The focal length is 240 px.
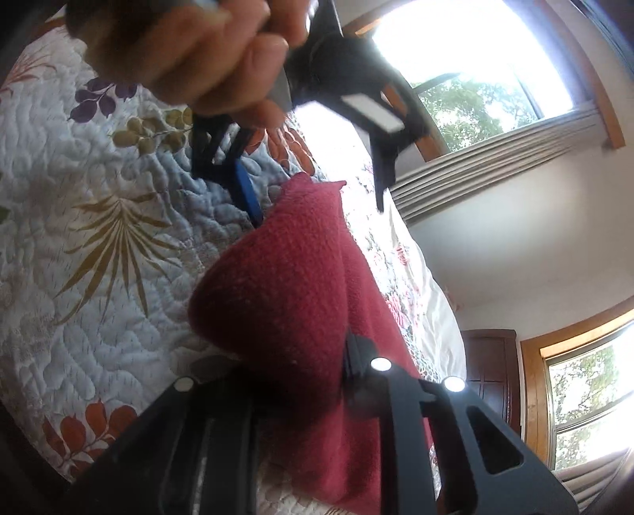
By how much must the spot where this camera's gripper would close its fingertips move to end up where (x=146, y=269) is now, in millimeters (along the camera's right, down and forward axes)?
(-122, -29, 10)

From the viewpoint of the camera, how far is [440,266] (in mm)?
1867

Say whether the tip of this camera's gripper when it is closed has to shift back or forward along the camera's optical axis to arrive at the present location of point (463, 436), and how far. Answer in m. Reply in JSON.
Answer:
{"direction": "back", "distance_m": 0.087}

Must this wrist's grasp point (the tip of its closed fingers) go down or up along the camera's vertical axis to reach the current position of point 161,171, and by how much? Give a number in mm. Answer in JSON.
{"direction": "up", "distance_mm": 109}

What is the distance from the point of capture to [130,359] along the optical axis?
0.367 ft

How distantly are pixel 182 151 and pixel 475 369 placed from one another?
1651 mm

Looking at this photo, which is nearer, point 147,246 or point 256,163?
point 147,246

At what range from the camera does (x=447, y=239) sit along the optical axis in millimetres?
1734

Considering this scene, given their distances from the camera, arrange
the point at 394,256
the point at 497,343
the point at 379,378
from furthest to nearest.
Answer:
the point at 497,343 > the point at 394,256 > the point at 379,378

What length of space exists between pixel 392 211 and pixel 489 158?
951 millimetres

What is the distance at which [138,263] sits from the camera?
0.136 metres

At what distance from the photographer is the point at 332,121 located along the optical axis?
102.8cm

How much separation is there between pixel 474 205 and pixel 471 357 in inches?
42.58

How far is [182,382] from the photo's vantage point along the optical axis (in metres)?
0.064

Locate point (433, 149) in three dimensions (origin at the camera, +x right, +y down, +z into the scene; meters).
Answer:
(0.866, -0.833, 1.557)

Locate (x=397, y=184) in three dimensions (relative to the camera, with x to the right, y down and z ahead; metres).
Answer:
(0.580, -0.548, 1.665)

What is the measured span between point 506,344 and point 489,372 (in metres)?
0.308

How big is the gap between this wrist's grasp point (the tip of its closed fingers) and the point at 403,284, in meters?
0.887

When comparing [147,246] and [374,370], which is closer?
[374,370]

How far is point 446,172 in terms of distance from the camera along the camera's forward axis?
4.760 ft

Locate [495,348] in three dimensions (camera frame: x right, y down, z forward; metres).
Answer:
(1.182, 0.596, 1.231)

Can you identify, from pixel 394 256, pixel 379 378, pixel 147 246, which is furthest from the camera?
pixel 394 256

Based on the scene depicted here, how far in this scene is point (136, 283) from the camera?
0.432 ft

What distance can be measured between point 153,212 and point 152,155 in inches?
2.04

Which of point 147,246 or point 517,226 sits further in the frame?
point 517,226

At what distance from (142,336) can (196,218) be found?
102 millimetres

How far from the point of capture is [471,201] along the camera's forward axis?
4.920ft
